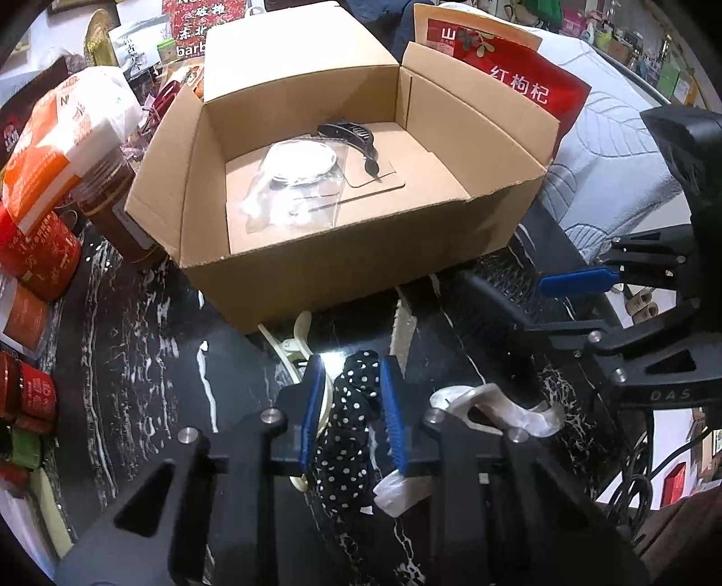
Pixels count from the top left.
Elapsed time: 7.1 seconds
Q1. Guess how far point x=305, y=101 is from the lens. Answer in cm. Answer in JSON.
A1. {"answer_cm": 25.5}

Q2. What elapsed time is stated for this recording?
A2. The stated elapsed time is 7.1 seconds.

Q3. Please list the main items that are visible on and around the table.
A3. Visible items include an open cardboard box, a black polka-dot item, several pale clips, a clear plastic packet, jars and red food packages.

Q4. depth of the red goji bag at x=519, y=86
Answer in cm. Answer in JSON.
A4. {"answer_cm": 18.0}

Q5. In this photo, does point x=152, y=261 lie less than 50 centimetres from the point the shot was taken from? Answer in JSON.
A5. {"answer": true}

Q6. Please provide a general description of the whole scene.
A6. An open cardboard box stands on a dark marble-patterned table, with a clear plastic packet and a black clip inside it. Black gripper jaws with blue pads are positioned around a black item with white dots, and pale clips lie nearby. Jars and food packages line the left side, and part of a second gripper is visible on the right.

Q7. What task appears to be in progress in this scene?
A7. Packing hair accessories into a box.

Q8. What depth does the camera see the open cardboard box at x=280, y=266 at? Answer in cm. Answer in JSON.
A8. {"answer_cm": 13.5}

